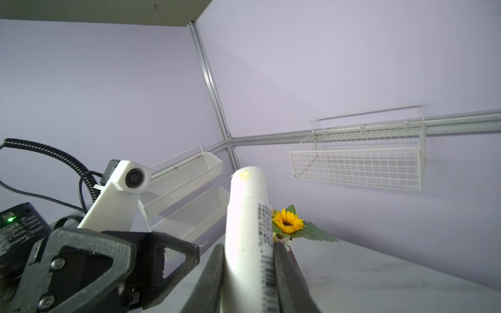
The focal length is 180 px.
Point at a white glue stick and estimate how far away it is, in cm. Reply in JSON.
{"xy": [249, 295], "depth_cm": 6.4}
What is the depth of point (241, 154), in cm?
93.9
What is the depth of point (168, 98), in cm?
76.1
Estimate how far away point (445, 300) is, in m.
0.418
